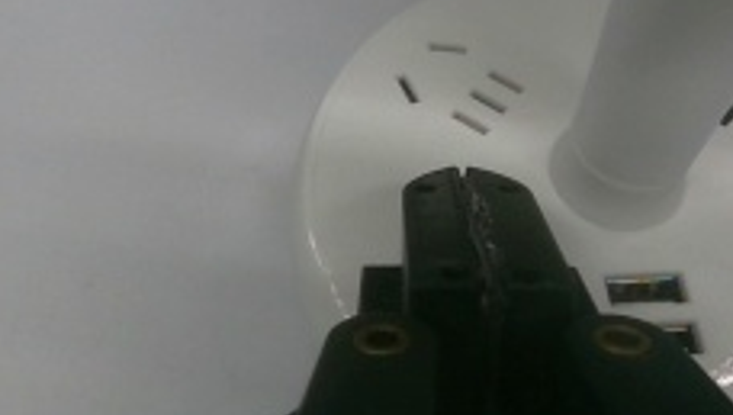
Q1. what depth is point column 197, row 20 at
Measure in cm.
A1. about 19 centimetres

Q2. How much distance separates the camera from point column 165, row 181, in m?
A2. about 0.16 metres

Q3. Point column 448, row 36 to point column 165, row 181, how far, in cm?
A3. about 7 centimetres

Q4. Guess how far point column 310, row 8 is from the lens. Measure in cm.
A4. about 19 centimetres

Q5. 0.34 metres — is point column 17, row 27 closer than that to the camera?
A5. yes

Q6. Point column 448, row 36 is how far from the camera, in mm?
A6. about 145 millimetres

